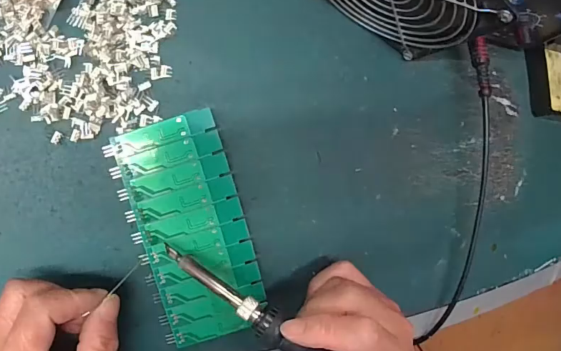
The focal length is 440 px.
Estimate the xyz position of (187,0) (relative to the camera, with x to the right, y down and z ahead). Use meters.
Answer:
(-0.054, -0.114, 0.266)

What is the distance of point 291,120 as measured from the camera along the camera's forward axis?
0.290 metres

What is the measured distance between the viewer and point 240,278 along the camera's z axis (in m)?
0.269

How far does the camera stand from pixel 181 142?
0.842ft

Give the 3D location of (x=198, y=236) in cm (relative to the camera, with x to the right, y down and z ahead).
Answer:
(-4.9, 3.7, 26.2)

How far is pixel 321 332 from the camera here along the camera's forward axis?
208 millimetres

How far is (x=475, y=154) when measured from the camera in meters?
0.347

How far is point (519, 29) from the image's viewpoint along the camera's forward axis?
0.291m

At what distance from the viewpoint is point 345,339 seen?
205 mm

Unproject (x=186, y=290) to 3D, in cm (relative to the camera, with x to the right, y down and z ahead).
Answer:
(-5.6, 7.1, 26.1)

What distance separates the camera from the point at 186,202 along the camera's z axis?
258 mm

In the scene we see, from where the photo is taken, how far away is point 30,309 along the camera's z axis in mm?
180
